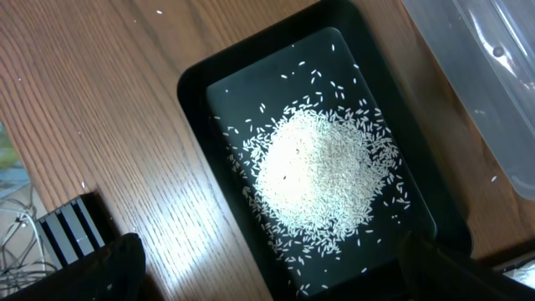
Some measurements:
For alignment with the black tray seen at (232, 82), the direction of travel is left.
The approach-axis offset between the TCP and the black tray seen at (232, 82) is 8.6 in.
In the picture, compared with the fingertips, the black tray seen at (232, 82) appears higher.
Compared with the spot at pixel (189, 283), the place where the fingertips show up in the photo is higher.
